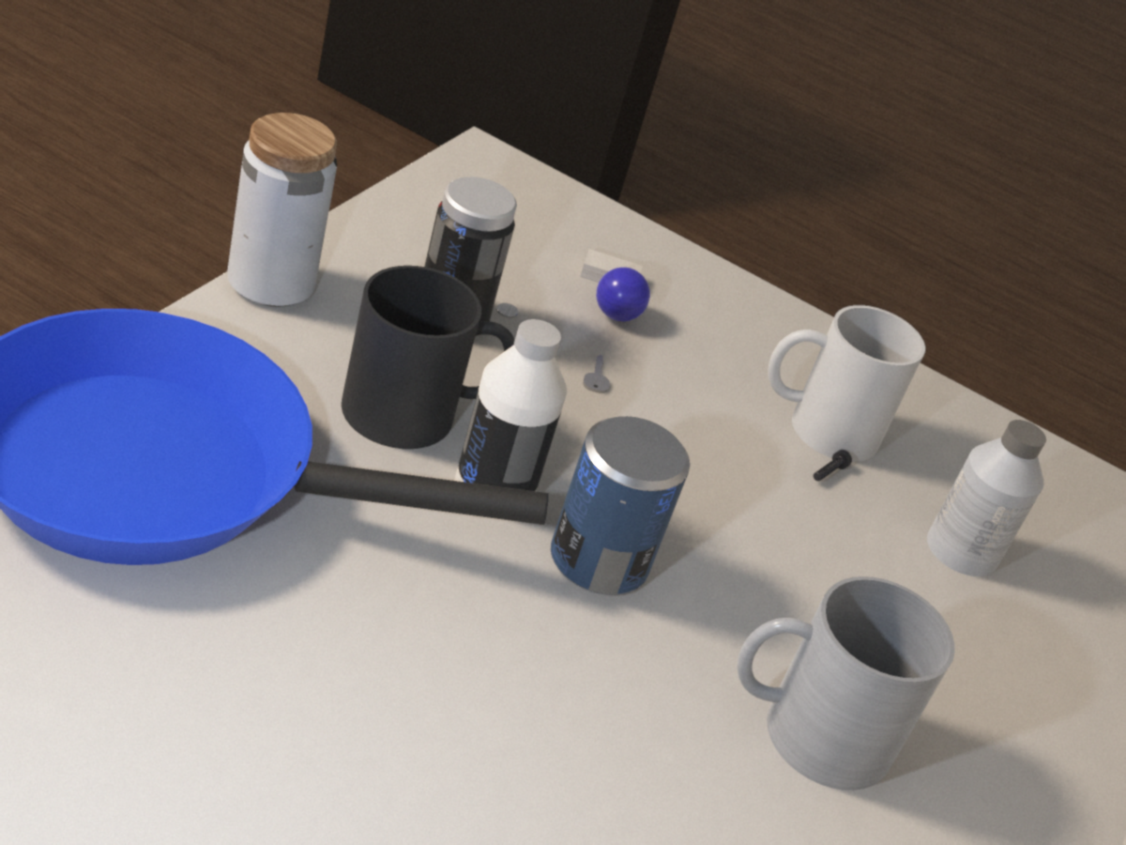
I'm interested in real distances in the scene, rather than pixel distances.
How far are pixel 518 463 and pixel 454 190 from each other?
0.826 ft

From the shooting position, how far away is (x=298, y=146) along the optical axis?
1.225m

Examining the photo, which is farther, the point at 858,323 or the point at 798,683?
the point at 858,323

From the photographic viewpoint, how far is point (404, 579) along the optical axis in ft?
3.635

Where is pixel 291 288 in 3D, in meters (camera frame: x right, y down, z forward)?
(-0.216, -0.106, 1.290)

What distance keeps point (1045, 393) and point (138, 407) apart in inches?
71.93

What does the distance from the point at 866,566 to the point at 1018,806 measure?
0.731ft

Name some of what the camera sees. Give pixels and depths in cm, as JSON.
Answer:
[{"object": "pan", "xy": [174, 441], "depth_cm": 115.1}, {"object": "bottle", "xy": [515, 412], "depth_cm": 111.8}]

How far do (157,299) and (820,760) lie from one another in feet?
4.842

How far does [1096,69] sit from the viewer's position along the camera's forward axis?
147.03 inches

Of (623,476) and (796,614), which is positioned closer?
(623,476)

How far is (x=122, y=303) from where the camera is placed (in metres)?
2.241

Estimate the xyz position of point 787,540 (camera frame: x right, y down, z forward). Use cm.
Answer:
(17.2, 9.0, 123.7)

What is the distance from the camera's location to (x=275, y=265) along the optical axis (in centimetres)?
127.0

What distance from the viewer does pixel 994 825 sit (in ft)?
3.500

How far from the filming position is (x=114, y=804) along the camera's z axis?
919 millimetres

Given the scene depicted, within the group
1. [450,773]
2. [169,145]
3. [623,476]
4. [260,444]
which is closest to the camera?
[450,773]

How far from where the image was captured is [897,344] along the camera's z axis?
133.0 centimetres
